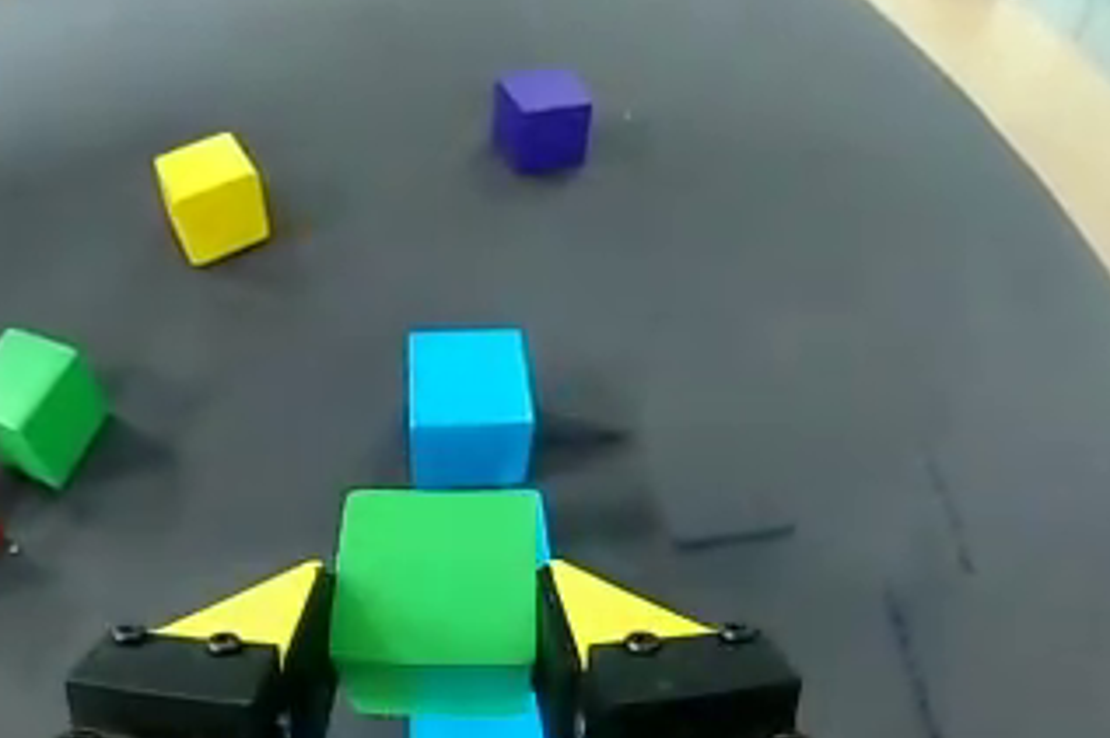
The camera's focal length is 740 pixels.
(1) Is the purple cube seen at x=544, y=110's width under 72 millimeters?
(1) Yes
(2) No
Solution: 1
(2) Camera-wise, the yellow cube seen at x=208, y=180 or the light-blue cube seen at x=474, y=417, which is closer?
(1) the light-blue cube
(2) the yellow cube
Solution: 1
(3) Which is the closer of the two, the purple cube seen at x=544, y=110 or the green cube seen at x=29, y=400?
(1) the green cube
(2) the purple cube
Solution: 1
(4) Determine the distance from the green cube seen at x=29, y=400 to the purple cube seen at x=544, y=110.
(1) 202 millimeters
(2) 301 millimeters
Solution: 1
